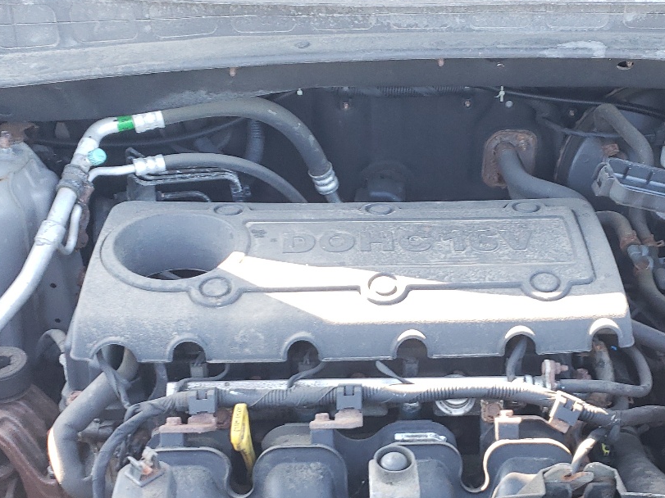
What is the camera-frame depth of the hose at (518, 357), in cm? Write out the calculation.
Opposite edges: (521, 335), (510, 380)
Actual span across the view ≈ 4.2 cm
Span in pixels = √((521 - 510)² + (380 - 335)²) = 46 px
Focal length ≈ 990 px
Distance = focal length · actual span / span in pixels = 990 · 4.2 / 46 = 90.4 cm
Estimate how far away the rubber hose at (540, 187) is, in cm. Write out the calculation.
Opposite edges: (502, 142), (581, 199)
Actual span across the view ≈ 10.5 cm
Span in pixels = √((581 - 502)² + (199 - 142)²) = 97 px
Distance = focal length · actual span / span in pixels = 990 · 10.5 / 97 = 107.2 cm
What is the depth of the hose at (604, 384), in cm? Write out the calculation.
Opposite edges: (559, 388), (638, 348)
Actual span across the view ≈ 8.0 cm
Span in pixels = √((638 - 559)² + (388 - 348)²) = 89 px
Distance = focal length · actual span / span in pixels = 990 · 8.0 / 89 = 89.0 cm
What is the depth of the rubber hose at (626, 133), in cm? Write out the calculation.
Opposite edges: (601, 104), (652, 165)
Actual span across the view ≈ 8.5 cm
Span in pixels = √((652 - 601)² + (165 - 104)²) = 80 px
Distance = focal length · actual span / span in pixels = 990 · 8.5 / 80 = 105.2 cm
